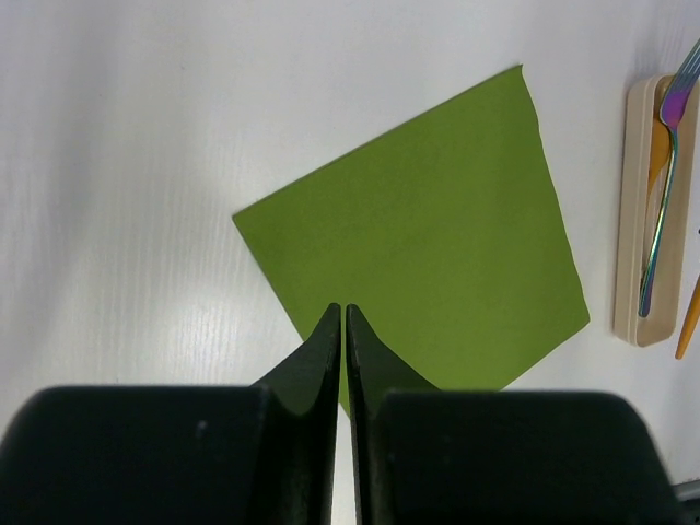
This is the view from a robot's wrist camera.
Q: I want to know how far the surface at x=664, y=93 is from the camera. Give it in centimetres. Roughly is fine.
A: approx. 30 centimetres
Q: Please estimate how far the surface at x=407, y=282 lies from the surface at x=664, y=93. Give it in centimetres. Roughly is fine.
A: approx. 23 centimetres
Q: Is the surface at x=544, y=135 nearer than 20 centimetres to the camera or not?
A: no
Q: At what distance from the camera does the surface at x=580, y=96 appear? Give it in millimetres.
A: approx. 284 millimetres
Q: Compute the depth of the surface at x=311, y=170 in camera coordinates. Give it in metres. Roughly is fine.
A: approx. 0.23 metres
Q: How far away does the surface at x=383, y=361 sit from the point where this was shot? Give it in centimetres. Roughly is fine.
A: approx. 10 centimetres
